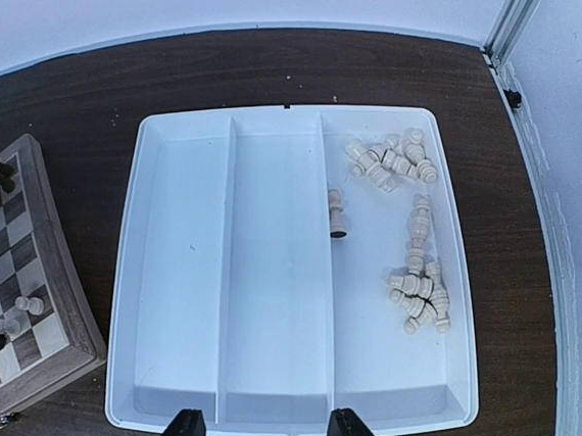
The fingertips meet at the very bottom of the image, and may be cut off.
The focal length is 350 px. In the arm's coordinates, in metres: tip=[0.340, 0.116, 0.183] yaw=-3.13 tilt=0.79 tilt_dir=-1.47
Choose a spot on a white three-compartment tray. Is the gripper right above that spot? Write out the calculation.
White three-compartment tray: pixel (253, 321)
Where the gripper would land: (285, 392)
Gap right in the picture ~ -0.023 m
Gap up in the picture ~ 0.057 m
Picture right, in the arm's axes = (cos(yaw), sin(yaw)) = (cos(-3.13), sin(-3.13)) = (-1.000, -0.012)
Picture up, in the arm's axes = (-sin(yaw), cos(yaw)) = (0.012, -1.000)
Move = gap right * picture right + gap up * picture up = -0.023 * (-1.000, -0.012) + 0.057 * (0.012, -1.000) = (0.024, -0.057) m
New position = tip + move = (0.340, 0.116) + (0.024, -0.057) = (0.364, 0.059) m
Length of the move = sqrt(0.024**2 + (-0.057)**2) = 0.062 m
Lined up (within 0.02 m)? 0.062 >= 0.02, so no
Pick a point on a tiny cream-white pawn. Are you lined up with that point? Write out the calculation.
Tiny cream-white pawn: pixel (34, 305)
Where the gripper would land: (285, 392)
Gap right in the picture ~ -0.212 m
Gap up in the picture ~ 0.061 m
Picture right, in the arm's axes = (cos(yaw), sin(yaw)) = (cos(-3.13), sin(-3.13)) = (-1.000, -0.012)
Picture up, in the arm's axes = (-sin(yaw), cos(yaw)) = (0.012, -1.000)
Move = gap right * picture right + gap up * picture up = -0.212 * (-1.000, -0.012) + 0.061 * (0.012, -1.000) = (0.213, -0.058) m
New position = tip + move = (0.340, 0.116) + (0.213, -0.058) = (0.553, 0.058) m
Length of the move = sqrt(0.213**2 + (-0.058)**2) = 0.221 m
Lined up (within 0.02 m)? 0.221 >= 0.02, so no
